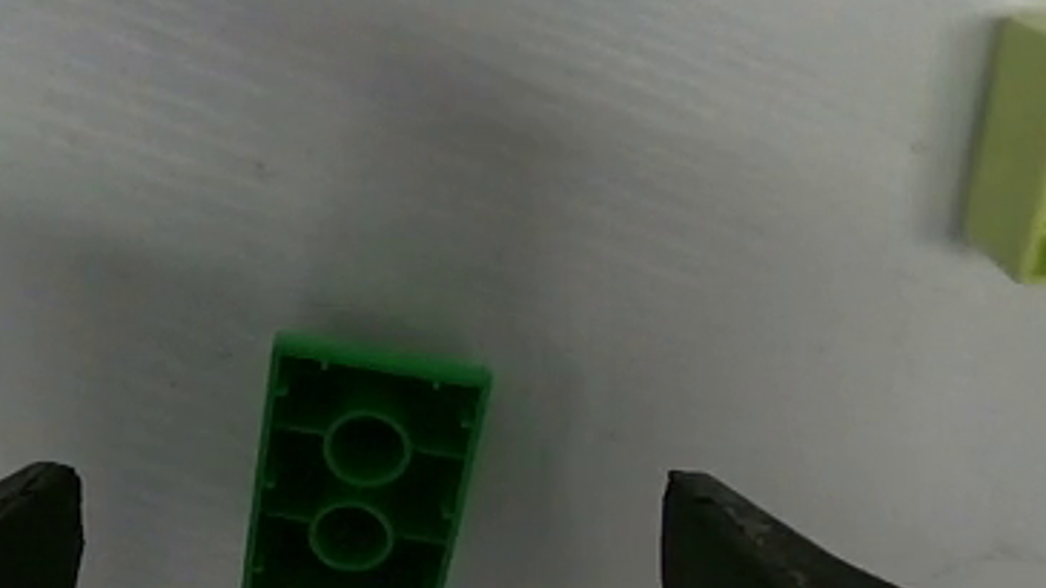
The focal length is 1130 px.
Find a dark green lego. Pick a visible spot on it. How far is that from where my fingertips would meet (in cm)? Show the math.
Where the fingertips would meet: at (365, 490), depth ≈ 14.9 cm
Dark green lego: at (365, 425), depth ≈ 17.1 cm
Ahead = object depth - fingertip depth = 17.1 - 14.9 = 2.2 cm
Right of the fingertips ≈ -0.1 cm
Down from the fingertips ≈ -0.7 cm
Straight-line distance = sqrt(ahead^2 + right^2 + down^2) = sqrt(2.2^2 + (-0.1)^2 + (-0.7)^2) = 2.3 cm
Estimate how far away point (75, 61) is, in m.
0.164
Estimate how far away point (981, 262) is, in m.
0.172
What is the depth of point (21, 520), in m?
0.127
